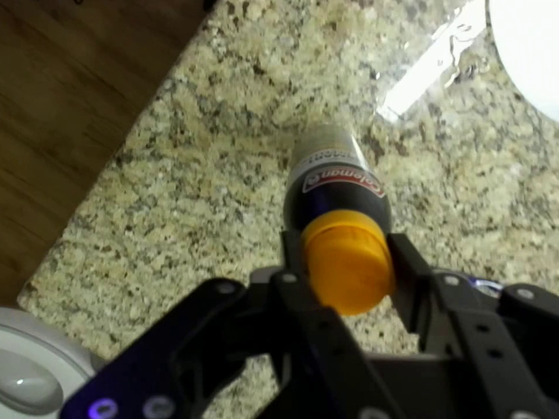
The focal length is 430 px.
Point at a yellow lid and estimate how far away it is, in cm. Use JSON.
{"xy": [345, 249], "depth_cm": 14.3}
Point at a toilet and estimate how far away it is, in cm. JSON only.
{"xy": [9, 365], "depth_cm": 122.3}
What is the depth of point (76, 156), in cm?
133.5
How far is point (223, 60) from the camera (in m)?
0.387
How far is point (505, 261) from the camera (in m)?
0.448
